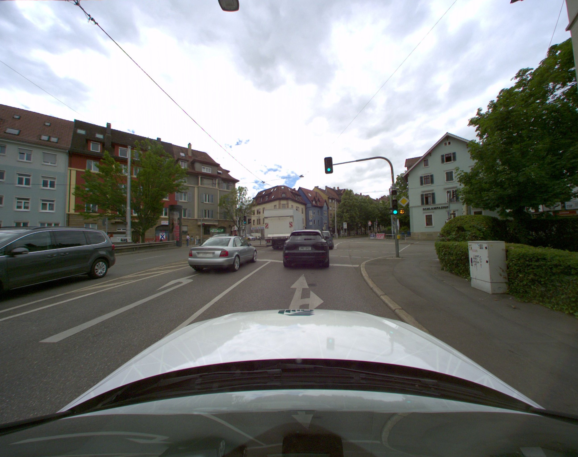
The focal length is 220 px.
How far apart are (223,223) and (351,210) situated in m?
33.6

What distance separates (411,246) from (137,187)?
90.8ft

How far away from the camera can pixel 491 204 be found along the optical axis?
26.5ft

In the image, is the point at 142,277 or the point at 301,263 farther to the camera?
the point at 301,263

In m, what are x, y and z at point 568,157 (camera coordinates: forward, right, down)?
(7.44, 9.50, -2.38)

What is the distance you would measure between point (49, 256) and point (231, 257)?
474 cm

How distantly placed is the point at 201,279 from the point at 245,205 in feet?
126

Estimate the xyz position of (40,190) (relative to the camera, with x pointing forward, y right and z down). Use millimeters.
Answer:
(30101, -35159, -5045)

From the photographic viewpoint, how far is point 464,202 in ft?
28.5

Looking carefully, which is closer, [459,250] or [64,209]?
[459,250]

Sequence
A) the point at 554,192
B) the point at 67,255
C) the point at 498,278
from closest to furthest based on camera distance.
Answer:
the point at 498,278 < the point at 67,255 < the point at 554,192

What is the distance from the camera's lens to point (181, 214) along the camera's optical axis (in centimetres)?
2538

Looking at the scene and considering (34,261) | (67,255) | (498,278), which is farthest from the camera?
(67,255)

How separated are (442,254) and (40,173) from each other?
46984mm

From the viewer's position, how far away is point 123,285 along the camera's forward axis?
599 cm

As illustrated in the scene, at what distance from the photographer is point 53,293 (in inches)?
209

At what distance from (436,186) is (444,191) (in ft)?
4.56

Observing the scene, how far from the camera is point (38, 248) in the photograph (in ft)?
17.9

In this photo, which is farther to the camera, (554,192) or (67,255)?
(554,192)

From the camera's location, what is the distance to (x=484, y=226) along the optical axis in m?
7.12

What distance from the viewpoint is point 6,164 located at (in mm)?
28286

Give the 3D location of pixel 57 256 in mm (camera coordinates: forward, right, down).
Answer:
(5898, -6435, 777)

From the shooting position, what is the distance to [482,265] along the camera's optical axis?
4.60m
